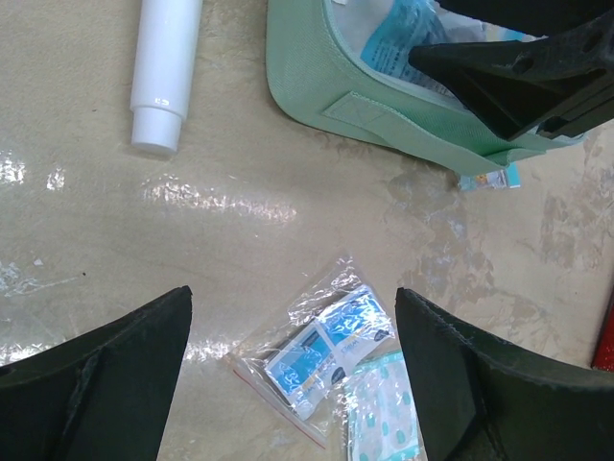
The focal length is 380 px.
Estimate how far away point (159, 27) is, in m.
0.206
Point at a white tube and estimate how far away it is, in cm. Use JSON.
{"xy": [169, 21], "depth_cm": 20.7}
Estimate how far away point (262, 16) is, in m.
0.267
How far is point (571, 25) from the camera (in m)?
0.205
